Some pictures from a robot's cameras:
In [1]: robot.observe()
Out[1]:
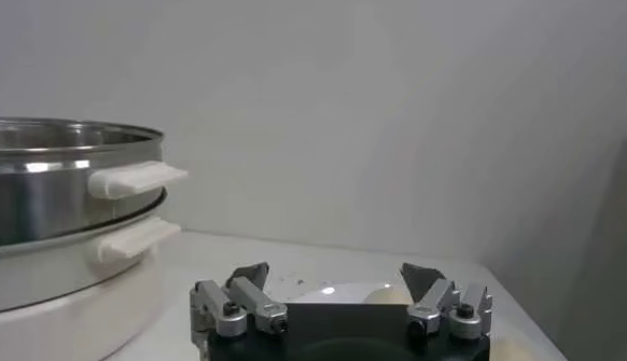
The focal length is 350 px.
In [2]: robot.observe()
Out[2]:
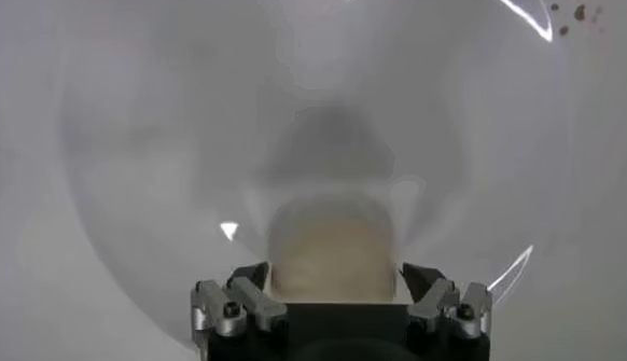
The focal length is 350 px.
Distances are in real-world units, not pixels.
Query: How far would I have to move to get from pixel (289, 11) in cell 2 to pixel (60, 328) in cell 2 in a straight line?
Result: 25.1 centimetres or so.
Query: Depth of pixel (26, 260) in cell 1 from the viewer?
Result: Somewhere near 27.3 centimetres.
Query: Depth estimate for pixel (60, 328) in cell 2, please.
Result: Close to 22.8 centimetres.
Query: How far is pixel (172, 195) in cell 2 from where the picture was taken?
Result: It's about 22.9 centimetres away.
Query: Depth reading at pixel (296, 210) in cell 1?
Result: That's 67.9 centimetres.
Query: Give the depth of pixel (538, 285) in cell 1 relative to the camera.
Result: Depth: 63.2 centimetres.
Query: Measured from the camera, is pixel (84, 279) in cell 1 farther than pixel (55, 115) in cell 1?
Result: no
